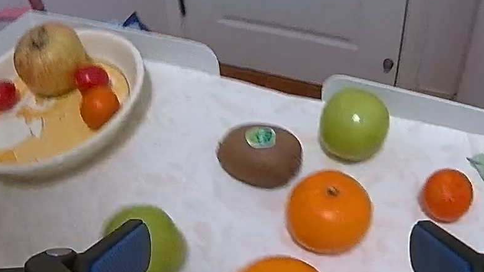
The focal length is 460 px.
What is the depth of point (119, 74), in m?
0.452
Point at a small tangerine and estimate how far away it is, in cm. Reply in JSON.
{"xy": [446, 193], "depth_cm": 31.1}
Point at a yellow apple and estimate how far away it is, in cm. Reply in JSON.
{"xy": [49, 59], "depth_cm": 40.0}
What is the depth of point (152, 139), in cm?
39.7
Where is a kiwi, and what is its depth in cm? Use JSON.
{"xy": [260, 155], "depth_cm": 33.8}
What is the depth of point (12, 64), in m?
0.451
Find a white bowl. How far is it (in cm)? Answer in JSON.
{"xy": [132, 59], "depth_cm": 43.6}
